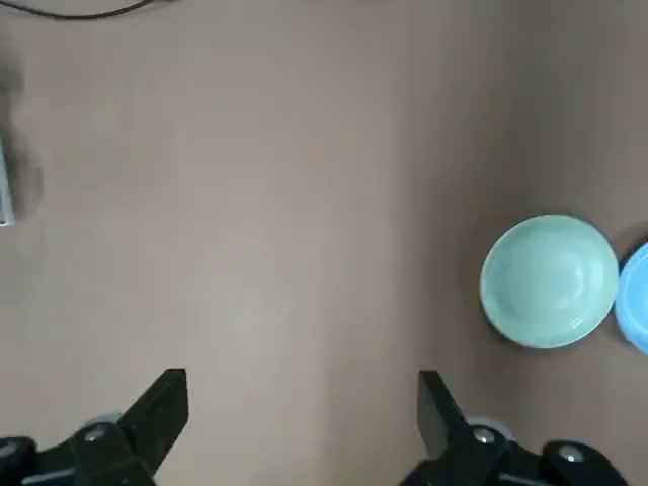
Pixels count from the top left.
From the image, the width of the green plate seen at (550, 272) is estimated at 20.5 centimetres.
